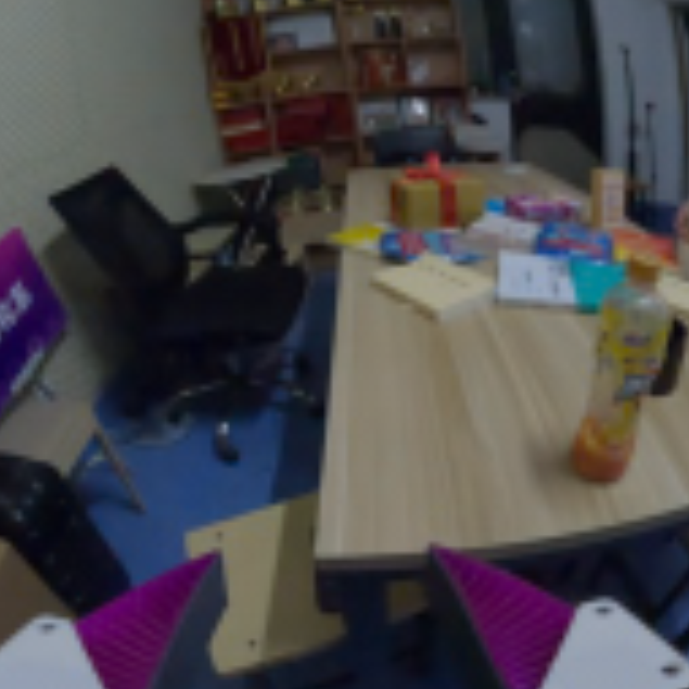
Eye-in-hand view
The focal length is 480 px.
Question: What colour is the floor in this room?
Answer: Blue

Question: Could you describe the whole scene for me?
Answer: A long table with a light wood top stands in a room, holding a drink bottle, a gift box with a red ribbon, and an assortment of papers and colourful packets. A black office chair sits to the left, near a screen with a purple display. Shelves filled with red and gold items line the back wall, and parts of the gripper show along the bottom edge.

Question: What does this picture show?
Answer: It shows an office-like room with a cluttered wooden table, a black swivel chair and a filled shelving unit at the back, seen from a gripper's camera.

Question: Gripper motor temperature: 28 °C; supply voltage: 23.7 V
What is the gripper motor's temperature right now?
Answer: 28 °C

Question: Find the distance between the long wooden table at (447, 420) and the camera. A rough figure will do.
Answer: Somewhere near 513mm.

